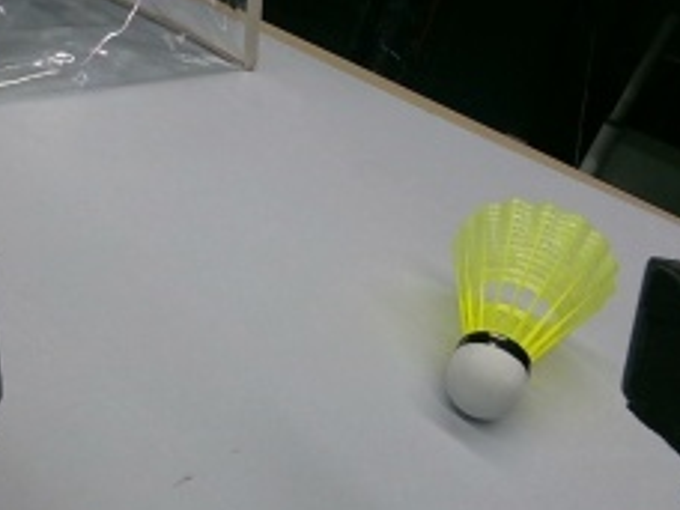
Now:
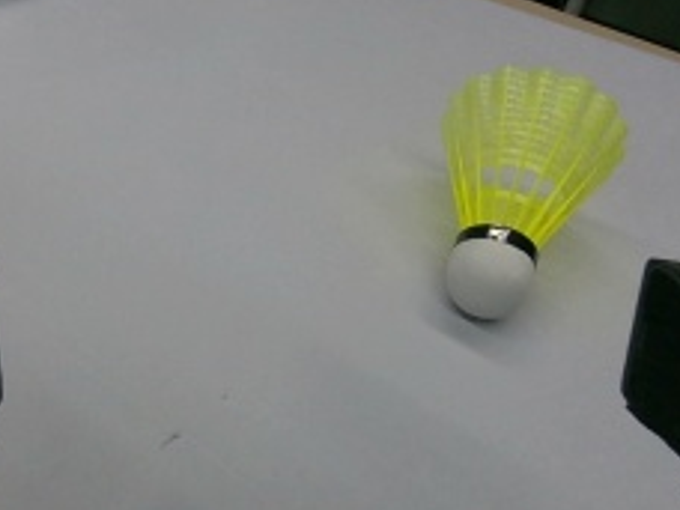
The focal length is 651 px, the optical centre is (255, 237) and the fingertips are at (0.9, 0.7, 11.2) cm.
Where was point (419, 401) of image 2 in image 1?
[411, 483]
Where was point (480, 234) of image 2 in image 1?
[479, 339]
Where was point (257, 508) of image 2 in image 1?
out of view
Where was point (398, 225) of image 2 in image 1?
[405, 327]
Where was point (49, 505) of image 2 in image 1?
out of view
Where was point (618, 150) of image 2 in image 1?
[610, 284]
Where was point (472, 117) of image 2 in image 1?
[480, 239]
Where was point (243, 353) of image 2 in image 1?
[254, 416]
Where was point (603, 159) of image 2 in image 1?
[596, 289]
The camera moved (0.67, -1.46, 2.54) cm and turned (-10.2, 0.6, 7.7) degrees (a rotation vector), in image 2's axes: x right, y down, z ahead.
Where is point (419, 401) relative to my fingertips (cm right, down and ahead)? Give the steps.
Match in image 1: (411, 483)
Lens distortion: small
With the camera's turn undone = (411, 483) rotated by (10.2, -0.6, -7.7) degrees = (419, 336)
Disparity in y = 336 - 401 = -65 px
Pixels from centre = 336 - 237 = 99 px
Depth = (focal length * move down - pixels from centre * move ahead) / disparity = (651 * (-1.46) - 99 * 2.54) / (-65) = (-950.46 - 251.46) / (-65) = -1201.92 / (-65) = 18.5 cm
Right of the camera = (x - centre x) * depth / focal length = (419 - 255) * 18.5 / 651 = 4.7 cm
Down from the camera = (y - centre y) * depth / focal length = (401 - 237) * 18.5 / 651 = 4.7 cm
From the fingertips = (right, down, depth) - fingertips = (4.7, 4.7, 18.5) - (0.9, 0.7, 11.2) = (3.8, 4.0, 7.3) cm
Would the fingertips close on that exact spot? no
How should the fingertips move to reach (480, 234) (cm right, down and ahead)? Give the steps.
Match in image 1: (479, 339)
Lens distortion: small
With the camera's turn undone = (479, 339) rotated by (10.2, -0.6, -7.7) degrees = (473, 192)
Disparity in y = 192 - 234 = -42 px
Pixels from centre = 192 - 237 = -45 px
Depth = (focal length * move down - pixels from centre * move ahead) / disparity = (651 * (-1.46) - (-45) * 2.54) / (-42) = (-950.46 - (-114.3)) / (-42) = -836.16 / (-42) = 19.9 cm
Right of the camera = (x - centre x) * depth / focal length = (480 - 255) * 19.9 / 651 = 6.9 cm
Down from the camera = (y - centre y) * depth / focal length = (234 - 237) * 19.9 / 651 = -0.1 cm
From the fingertips = (right, down, depth) - fingertips = (6.9, -0.1, 19.9) - (0.9, 0.7, 11.2) = (6.0, -0.8, 8.7) cm
Would the fingertips close on that exact spot? no
